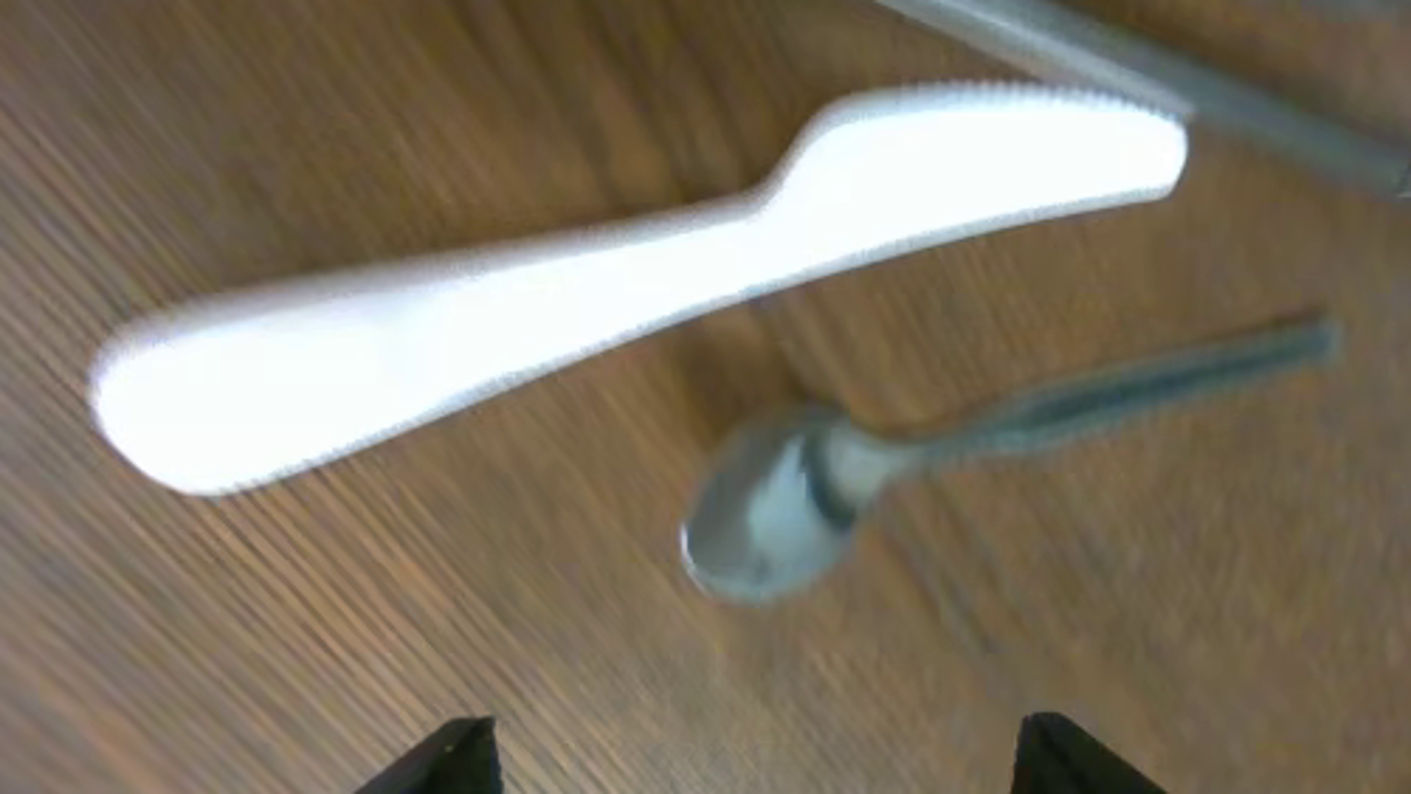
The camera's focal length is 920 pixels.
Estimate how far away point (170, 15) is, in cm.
12.0
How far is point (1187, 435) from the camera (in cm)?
17.5
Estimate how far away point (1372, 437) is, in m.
0.19
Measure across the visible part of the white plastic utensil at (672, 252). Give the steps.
Real size ≈ 17.0 cm
Edge pixels: (104, 431), (1139, 107)
Size in the image = sqrt((1139 - 104)^2 + (431 - 107)^2) = 1085 px
